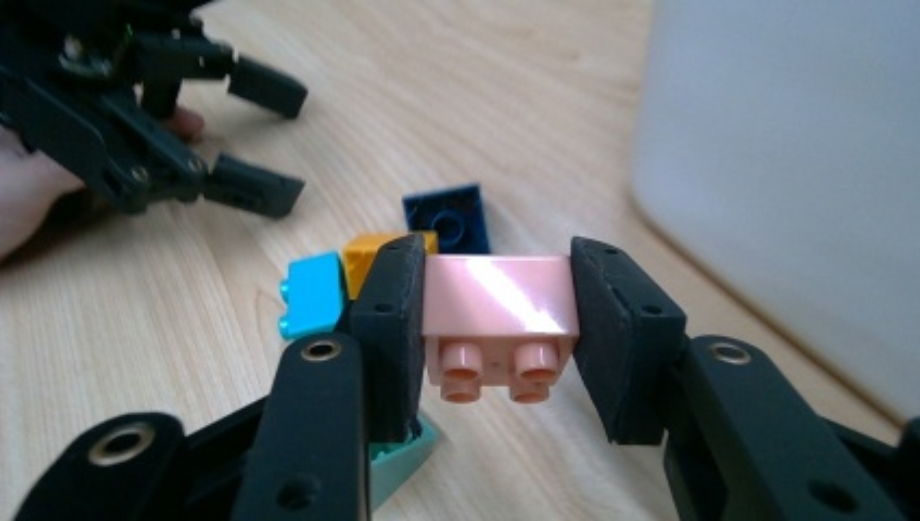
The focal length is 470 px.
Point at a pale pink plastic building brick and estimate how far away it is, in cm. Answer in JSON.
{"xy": [500, 315], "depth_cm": 9.8}
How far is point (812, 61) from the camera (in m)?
0.104
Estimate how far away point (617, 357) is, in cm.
8.0
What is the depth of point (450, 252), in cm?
19.5
